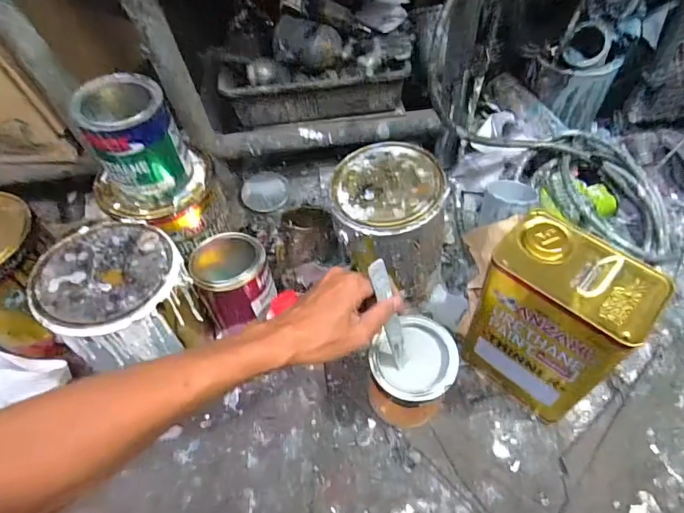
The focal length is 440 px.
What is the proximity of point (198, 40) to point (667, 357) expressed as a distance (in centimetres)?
96.2

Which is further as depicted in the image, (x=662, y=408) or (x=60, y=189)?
(x=60, y=189)

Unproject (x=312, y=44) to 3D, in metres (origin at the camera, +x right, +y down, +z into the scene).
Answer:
(-0.049, -0.361, 0.751)

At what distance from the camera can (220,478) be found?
1.980 ft

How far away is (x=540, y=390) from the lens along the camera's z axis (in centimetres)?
54.5

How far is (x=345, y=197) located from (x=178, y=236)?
0.26m

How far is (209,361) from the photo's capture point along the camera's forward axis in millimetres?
339

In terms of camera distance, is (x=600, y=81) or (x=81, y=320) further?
(x=600, y=81)

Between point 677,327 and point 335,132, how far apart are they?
64.8 centimetres

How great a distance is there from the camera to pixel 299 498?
579mm

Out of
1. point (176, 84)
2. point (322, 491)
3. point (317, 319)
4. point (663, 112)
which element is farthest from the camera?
point (663, 112)

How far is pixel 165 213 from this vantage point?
2.039 feet

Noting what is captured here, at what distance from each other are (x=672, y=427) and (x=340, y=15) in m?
0.82

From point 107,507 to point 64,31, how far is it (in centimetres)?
73.1

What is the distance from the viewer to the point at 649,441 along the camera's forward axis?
0.58 metres

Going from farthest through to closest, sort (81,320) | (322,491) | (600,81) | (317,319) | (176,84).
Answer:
(600,81), (176,84), (322,491), (81,320), (317,319)

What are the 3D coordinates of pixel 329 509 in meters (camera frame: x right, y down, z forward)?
(-0.014, 0.328, 0.570)

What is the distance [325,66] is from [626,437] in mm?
743

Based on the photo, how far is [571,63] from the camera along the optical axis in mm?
734

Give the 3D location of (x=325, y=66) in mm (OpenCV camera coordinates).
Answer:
(-27, -329, 762)

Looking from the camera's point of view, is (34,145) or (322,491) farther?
(34,145)

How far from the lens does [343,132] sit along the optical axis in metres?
0.79

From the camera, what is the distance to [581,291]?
1.398ft
